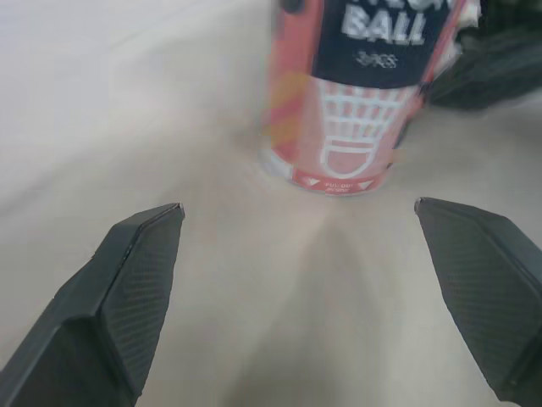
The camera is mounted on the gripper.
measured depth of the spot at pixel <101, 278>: 6.0 cm
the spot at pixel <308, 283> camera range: 13.4 cm
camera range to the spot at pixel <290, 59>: 11.8 cm
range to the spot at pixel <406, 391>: 10.8 cm
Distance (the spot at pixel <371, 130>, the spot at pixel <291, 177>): 4.3 cm
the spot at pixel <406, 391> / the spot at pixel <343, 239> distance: 6.3 cm
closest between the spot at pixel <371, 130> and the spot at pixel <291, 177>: The spot at pixel <371, 130>
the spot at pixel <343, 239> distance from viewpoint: 15.1 cm
